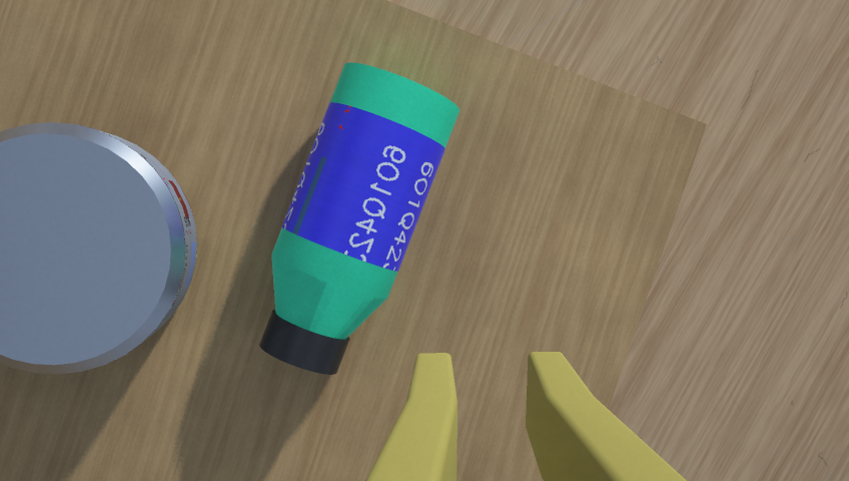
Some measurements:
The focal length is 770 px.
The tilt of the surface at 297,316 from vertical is 56 degrees.
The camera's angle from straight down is 8 degrees.
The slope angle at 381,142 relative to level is 2 degrees.
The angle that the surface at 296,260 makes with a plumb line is 53 degrees.
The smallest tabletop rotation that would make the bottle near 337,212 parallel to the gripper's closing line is 68 degrees.
